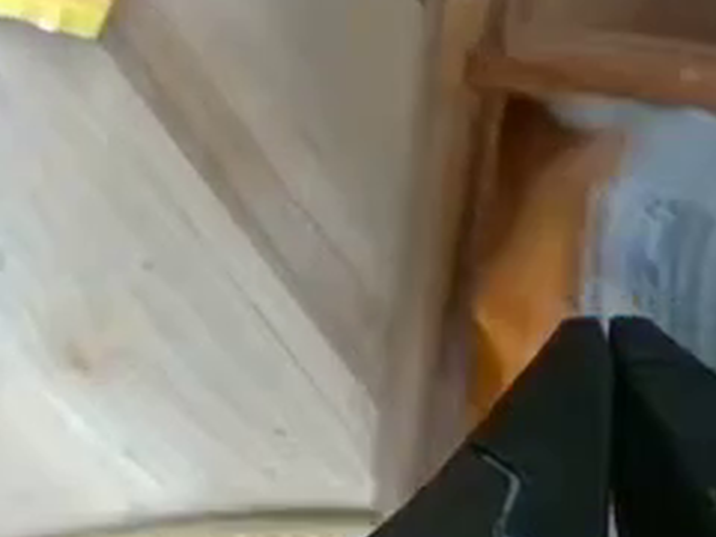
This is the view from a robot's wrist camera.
Looking through the camera, the spot at (216, 192) is about 159 millimeters away.
Out of the spot at (123, 341) and the spot at (514, 425), the one further from the camera is the spot at (123, 341).
Looking through the camera, the spot at (240, 174) is about 157 millimeters away.
